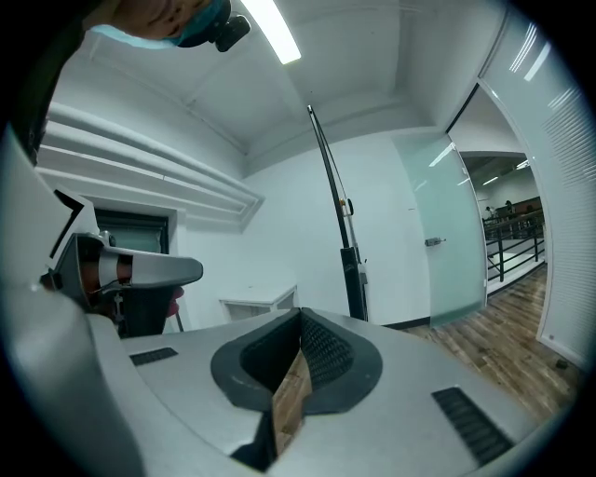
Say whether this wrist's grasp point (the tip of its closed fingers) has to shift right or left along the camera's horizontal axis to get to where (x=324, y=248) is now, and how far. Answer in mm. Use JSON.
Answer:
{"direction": "right", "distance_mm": 323}

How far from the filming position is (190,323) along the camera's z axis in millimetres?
1134

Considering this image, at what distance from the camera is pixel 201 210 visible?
1.601 metres

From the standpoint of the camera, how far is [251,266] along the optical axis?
7.069 ft

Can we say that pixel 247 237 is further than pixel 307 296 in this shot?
Yes

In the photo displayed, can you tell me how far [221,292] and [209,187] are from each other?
1.320 meters

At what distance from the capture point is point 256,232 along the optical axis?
2.140 meters

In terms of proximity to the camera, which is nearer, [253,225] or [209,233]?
[209,233]

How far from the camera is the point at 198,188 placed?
1436mm

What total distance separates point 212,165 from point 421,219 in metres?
2.847

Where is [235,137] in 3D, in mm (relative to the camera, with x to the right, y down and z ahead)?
(-1207, -1912, 2179)

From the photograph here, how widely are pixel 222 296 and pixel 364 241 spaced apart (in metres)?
1.925

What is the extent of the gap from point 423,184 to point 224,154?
9.567 ft

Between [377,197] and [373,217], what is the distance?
0.838ft

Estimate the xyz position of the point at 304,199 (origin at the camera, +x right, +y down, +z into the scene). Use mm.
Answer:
(77, -529, 1861)

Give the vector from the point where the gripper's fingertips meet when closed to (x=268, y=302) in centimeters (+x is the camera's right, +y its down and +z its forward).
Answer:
(-29.7, 57.6, 120.5)

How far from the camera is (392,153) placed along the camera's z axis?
1.441 metres

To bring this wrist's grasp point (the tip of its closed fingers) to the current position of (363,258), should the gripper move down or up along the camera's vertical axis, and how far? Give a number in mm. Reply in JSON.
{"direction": "down", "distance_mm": 178}

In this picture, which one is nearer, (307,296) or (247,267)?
(307,296)

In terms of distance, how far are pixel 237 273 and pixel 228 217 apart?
0.877 metres

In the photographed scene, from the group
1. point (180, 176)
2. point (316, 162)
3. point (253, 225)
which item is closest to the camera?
point (180, 176)

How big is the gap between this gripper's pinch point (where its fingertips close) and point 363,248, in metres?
1.652

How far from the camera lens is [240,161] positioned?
7.710ft

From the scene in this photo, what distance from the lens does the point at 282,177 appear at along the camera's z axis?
2.008 metres

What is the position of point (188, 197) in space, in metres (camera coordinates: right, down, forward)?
(-1.325, -0.502, 1.395)

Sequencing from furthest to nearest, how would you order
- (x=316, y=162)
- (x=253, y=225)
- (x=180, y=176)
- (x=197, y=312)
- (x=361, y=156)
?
(x=253, y=225) > (x=316, y=162) > (x=361, y=156) > (x=197, y=312) > (x=180, y=176)

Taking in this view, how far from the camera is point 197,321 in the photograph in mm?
1210
